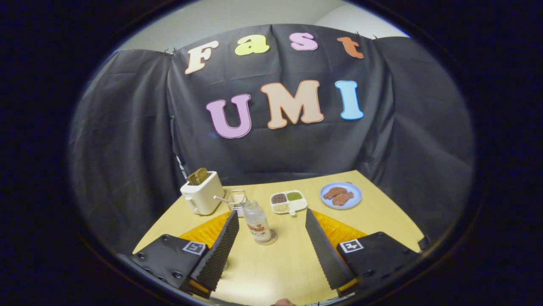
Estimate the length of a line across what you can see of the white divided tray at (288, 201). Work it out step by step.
Actual span ≈ 15.8 cm
Opposite edges: (271, 206), (306, 200)
Span in pixels = sqrt((306 - 271)^2 + (206 - 200)^2) = 36 px
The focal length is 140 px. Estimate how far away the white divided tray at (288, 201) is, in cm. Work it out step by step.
Distance from the camera = focal length * actual span / span in pixels = 140 * 15.8 / 36 = 61.4 cm
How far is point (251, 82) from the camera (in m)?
0.73
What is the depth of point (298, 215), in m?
0.52
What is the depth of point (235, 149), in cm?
91.1
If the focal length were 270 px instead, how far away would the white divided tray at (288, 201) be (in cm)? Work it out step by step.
Distance from the camera = focal length * actual span / span in pixels = 270 * 15.8 / 36 = 118.5 cm
